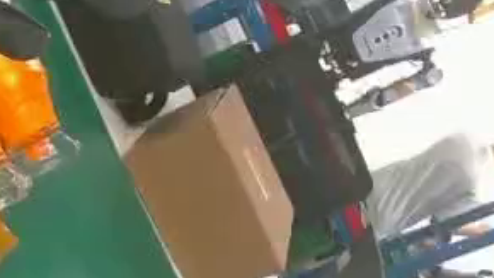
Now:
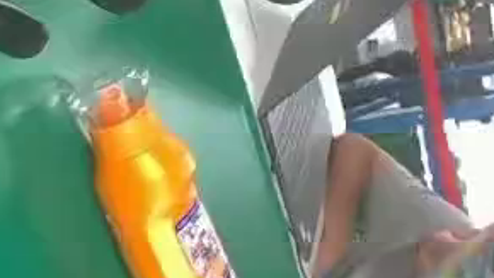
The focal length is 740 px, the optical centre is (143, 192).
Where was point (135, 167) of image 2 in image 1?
out of view
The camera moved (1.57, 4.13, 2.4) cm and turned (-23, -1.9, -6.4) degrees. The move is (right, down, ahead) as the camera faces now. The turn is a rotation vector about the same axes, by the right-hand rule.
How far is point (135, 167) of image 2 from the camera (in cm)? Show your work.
In image 1: out of view, so can't triangulate
Estimated depth: about 55.4 cm
